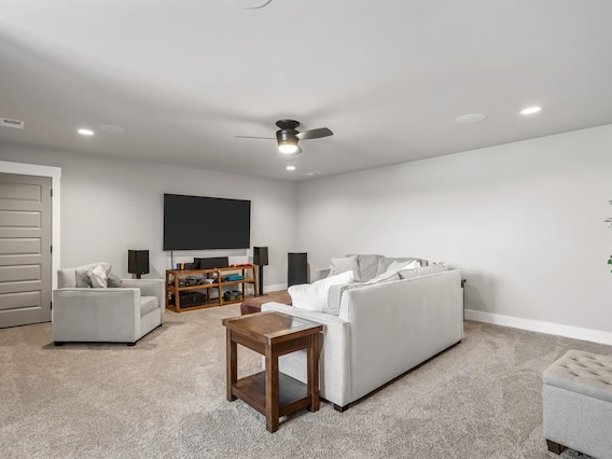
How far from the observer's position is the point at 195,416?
2.37m

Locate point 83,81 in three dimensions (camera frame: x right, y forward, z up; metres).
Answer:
(-1.72, 2.73, 1.15)

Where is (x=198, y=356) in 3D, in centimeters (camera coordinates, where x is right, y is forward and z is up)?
(-106, 353, -125)

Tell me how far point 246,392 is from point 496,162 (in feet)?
14.2

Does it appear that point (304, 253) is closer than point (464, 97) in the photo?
No

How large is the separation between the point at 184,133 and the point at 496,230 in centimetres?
417

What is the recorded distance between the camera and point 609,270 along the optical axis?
4.02 meters

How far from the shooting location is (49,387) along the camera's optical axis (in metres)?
2.75

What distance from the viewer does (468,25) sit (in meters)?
2.11

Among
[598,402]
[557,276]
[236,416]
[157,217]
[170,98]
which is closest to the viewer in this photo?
[598,402]

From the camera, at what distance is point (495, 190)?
16.1ft

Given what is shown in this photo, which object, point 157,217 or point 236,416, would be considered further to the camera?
point 157,217

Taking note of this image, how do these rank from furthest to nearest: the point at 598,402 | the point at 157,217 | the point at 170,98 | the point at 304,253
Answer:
the point at 304,253 → the point at 157,217 → the point at 170,98 → the point at 598,402

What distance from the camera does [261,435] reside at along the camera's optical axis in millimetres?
2152

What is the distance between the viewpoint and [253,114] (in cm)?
354

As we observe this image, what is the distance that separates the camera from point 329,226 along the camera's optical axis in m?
7.16

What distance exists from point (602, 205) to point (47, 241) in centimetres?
679

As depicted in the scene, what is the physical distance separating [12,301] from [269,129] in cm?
394

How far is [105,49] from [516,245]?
4.86 meters

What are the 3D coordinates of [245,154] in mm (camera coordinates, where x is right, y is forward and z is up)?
(-894, 5238, 1093)

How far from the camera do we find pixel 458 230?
5.28m

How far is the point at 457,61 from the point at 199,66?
5.92 ft

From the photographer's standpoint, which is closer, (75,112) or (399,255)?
(75,112)
